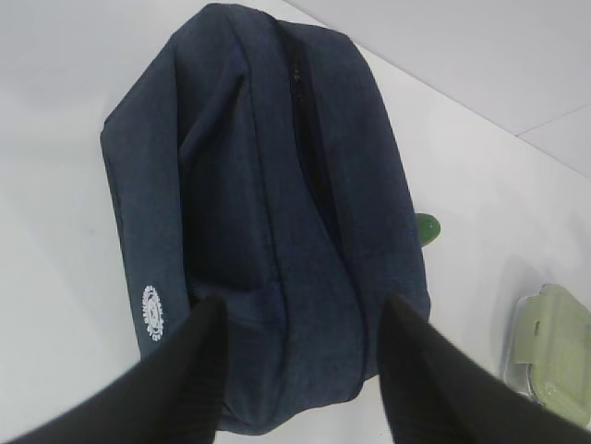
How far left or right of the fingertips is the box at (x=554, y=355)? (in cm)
right: 24.2cm
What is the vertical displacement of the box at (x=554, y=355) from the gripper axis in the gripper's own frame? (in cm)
down: 21.2cm
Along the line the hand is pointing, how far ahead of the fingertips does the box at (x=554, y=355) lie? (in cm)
roughly 26.2cm
